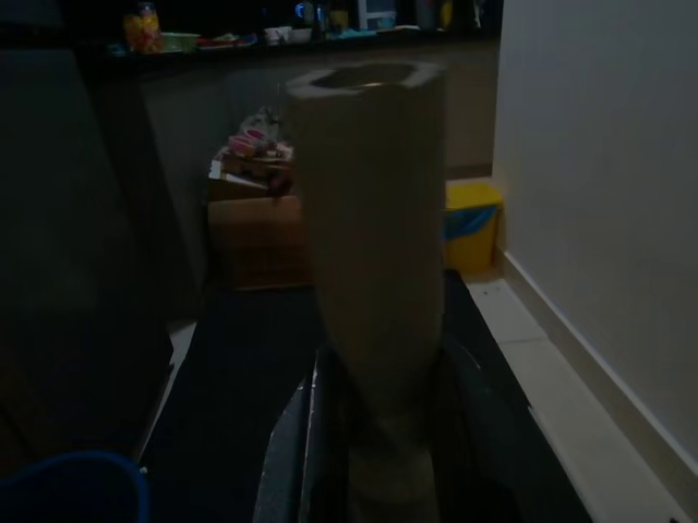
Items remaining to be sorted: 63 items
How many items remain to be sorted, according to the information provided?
63 items
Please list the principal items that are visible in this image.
Pale tube-shaped object, cardboard box, yellow bin, blue rim, cluttered counter
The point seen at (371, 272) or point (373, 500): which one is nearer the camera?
The point seen at (371, 272)
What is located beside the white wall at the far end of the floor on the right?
A yellow container with blue material on it is next to the wall.
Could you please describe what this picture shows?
A dimly lit room is shown with a pale, tube-shaped object held upright in the foreground, with a cluttered counter, a cardboard box and a yellow container behind it.
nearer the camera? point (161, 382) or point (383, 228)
Point (383, 228)
